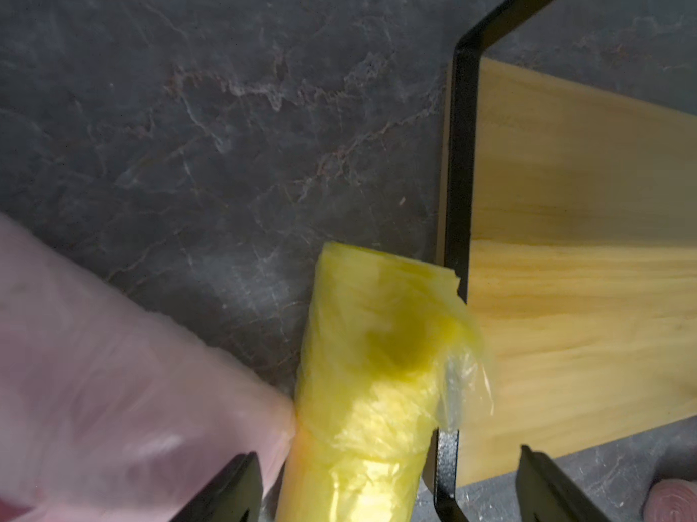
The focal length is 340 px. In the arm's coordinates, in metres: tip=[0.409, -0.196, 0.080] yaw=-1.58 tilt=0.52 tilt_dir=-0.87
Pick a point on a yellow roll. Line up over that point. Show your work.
Yellow roll: at (367, 410)
Where the gripper would land: (362, 440)
Offset right in the image ≈ 0.002 m
Offset up in the image ≈ 0.010 m
Image right, in the arm's axes = (cos(yaw), sin(yaw)) = (cos(-1.58), sin(-1.58)) = (-0.009, -1.000)
Image up, in the arm's axes = (-sin(yaw), cos(yaw)) = (1.000, -0.009)
Move = offset right × image right + offset up × image up = 0.002 × (-0.009, -1.000) + 0.010 × (1.000, -0.009) = (0.010, -0.002) m
New position = tip + move = (0.409, -0.196) + (0.010, -0.002) = (0.419, -0.198) m
Distance to move = √(0.010² + (-0.002)²) = 0.010 m
Lined up before the move (within 0.02 m)? 0.010 < 0.02, so yes
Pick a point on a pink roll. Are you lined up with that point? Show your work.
Pink roll: at (53, 359)
Where the gripper would land: (362, 440)
Offset right in the image ≈ -0.077 m
Offset up in the image ≈ 0.035 m
Image right, in the arm's axes = (cos(yaw), sin(yaw)) = (cos(-1.58), sin(-1.58)) = (-0.009, -1.000)
Image up, in the arm's axes = (-sin(yaw), cos(yaw)) = (1.000, -0.009)
Move = offset right × image right + offset up × image up = -0.077 × (-0.009, -1.000) + 0.035 × (1.000, -0.009) = (0.036, 0.077) m
New position = tip + move = (0.409, -0.196) + (0.036, 0.077) = (0.445, -0.119) m
Distance to move = √(0.036² + 0.077²) = 0.085 m
Lined up (within 0.02 m)? 0.085 ≥ 0.02, so no
